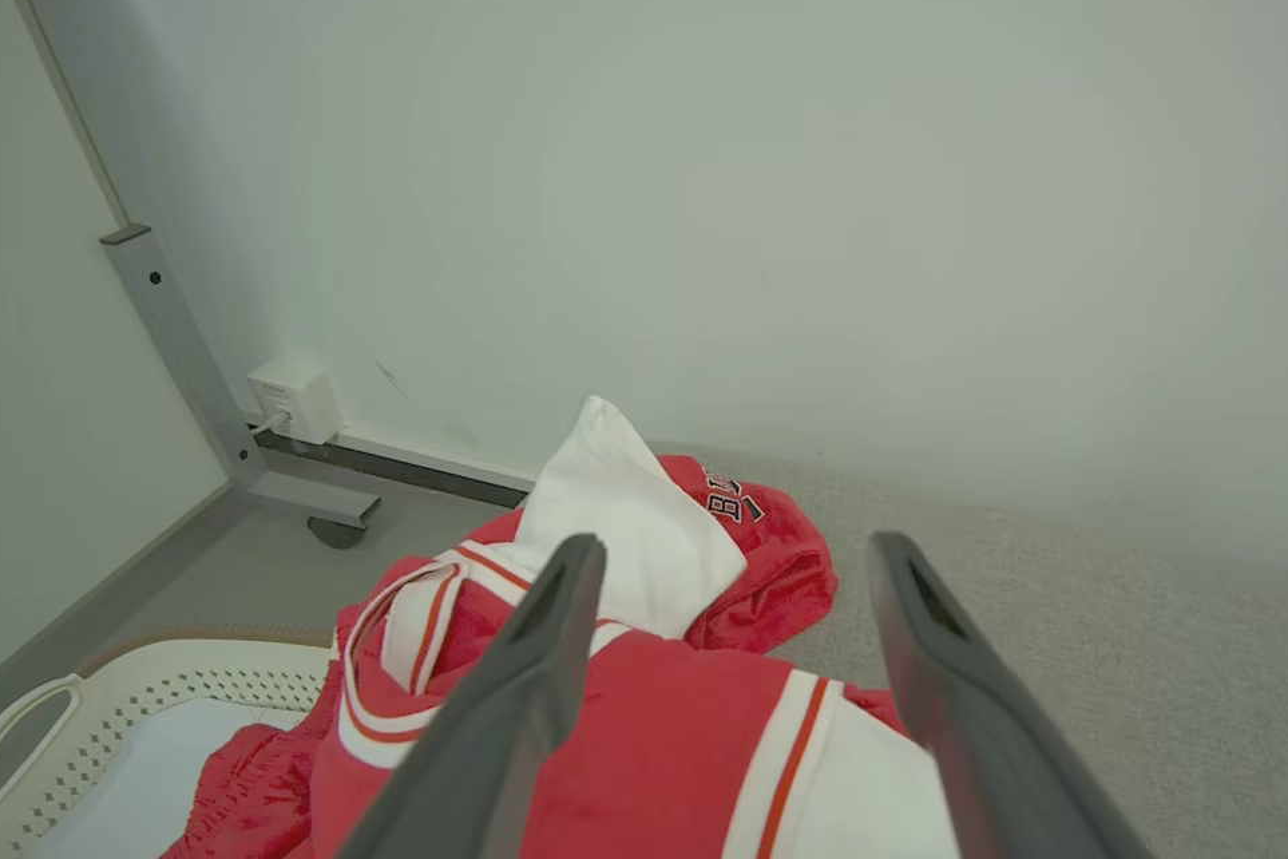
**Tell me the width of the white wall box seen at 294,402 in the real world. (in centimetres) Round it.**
10

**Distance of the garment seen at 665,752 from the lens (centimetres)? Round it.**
17

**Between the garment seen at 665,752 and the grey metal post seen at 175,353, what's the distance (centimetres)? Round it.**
76

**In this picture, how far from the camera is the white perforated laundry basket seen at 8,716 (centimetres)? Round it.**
45

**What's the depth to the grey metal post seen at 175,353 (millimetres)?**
666

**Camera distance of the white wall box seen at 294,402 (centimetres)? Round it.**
81

